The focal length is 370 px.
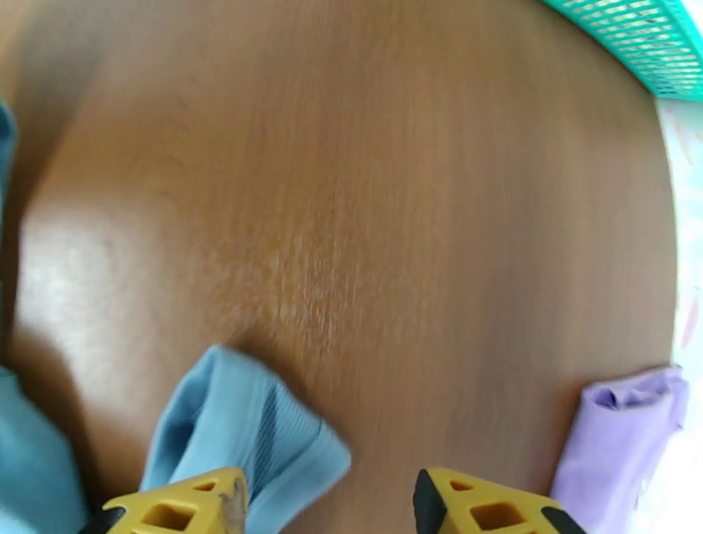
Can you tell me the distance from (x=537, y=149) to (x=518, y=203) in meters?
0.036

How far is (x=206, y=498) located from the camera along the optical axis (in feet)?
0.221

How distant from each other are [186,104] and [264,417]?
11.9 centimetres

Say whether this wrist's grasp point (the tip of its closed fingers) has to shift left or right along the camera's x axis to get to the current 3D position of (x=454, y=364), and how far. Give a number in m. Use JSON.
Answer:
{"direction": "right", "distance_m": 0.048}

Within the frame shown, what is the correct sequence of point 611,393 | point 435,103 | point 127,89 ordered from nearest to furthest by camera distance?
point 127,89
point 435,103
point 611,393

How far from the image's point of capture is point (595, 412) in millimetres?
167

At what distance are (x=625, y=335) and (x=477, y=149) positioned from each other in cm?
17.6

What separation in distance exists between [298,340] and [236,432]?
0.043 meters

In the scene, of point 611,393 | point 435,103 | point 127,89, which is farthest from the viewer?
point 611,393

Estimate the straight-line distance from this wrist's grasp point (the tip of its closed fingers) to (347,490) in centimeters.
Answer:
7.4

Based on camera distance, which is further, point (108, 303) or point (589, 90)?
point (589, 90)

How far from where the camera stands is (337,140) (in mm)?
136

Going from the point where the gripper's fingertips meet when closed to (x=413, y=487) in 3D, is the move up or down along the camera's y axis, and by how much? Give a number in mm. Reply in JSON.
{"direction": "down", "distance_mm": 48}

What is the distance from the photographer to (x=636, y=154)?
19.5 centimetres

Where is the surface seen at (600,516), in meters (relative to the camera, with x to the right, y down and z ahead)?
(0.177, 0.154, 0.162)

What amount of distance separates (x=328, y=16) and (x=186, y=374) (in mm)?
162

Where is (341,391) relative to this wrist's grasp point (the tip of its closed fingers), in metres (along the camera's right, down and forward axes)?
(-0.002, -0.009, 0.055)

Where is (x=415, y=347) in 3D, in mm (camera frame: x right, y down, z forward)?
(31, 24, 152)

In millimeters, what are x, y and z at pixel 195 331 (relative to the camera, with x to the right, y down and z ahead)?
(-53, 15, 128)

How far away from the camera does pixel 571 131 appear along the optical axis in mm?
171

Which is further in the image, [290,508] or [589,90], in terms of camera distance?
[589,90]

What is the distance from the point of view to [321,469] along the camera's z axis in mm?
129

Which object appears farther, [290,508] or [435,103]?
[435,103]

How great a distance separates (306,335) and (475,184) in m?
0.099

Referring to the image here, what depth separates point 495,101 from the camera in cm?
15.5

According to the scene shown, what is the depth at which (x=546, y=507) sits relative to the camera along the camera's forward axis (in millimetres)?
61

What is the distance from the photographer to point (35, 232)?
106 millimetres
